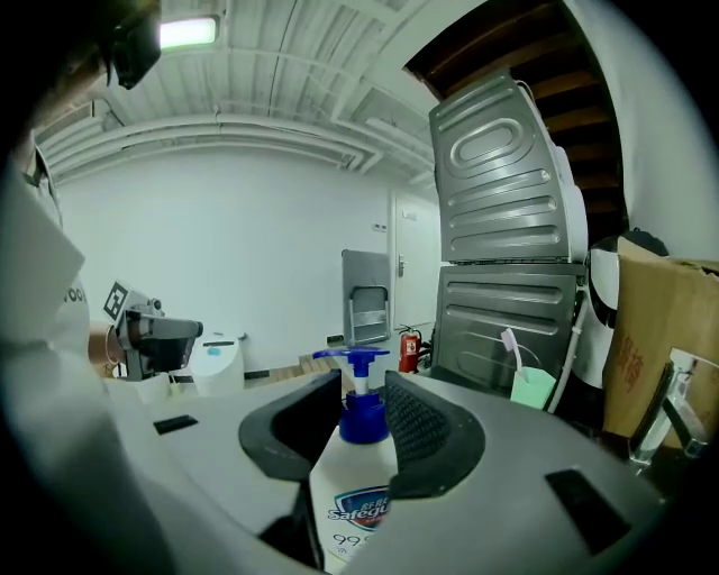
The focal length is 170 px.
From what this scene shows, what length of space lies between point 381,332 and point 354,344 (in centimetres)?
40.3

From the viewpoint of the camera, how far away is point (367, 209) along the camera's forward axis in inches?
86.29

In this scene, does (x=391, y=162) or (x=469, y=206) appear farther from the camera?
(x=391, y=162)

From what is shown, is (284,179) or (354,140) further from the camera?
(284,179)

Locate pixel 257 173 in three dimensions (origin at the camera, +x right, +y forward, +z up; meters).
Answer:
(-1.163, 1.497, 1.282)

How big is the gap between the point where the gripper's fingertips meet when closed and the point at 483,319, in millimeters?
619

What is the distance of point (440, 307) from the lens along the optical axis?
698 mm

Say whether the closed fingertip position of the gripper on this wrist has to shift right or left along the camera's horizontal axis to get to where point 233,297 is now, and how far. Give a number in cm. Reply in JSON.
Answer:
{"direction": "left", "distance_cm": 131.9}

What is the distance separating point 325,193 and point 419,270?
6.003 feet

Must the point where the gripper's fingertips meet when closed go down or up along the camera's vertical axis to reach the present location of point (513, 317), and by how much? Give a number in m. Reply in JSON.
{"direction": "down", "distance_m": 0.041}

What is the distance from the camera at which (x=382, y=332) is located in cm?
211.3

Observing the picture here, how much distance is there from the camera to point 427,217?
2.758 metres

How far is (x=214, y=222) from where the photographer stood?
1346 mm

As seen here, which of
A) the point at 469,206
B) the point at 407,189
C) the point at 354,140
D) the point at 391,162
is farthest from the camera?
the point at 407,189

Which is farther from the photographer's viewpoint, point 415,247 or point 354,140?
point 415,247

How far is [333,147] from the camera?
1.562 meters

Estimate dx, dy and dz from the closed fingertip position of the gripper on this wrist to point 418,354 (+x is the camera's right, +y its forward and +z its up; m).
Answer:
(0.390, 0.977, -0.397)

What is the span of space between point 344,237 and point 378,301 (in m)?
0.902

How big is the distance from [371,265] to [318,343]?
1.135 meters

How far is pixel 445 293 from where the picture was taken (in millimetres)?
676

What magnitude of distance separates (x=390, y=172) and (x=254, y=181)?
6.316ft

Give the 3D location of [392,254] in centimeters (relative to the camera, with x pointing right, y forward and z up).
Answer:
(44.0, 240.7, 49.5)

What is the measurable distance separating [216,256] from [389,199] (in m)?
2.346

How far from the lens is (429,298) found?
9.368 ft

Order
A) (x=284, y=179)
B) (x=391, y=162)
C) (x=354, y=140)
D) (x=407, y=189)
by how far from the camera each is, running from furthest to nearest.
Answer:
1. (x=407, y=189)
2. (x=391, y=162)
3. (x=284, y=179)
4. (x=354, y=140)

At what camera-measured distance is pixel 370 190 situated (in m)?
2.188

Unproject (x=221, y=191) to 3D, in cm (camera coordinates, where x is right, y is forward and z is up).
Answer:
(-148.5, 134.1, 102.8)
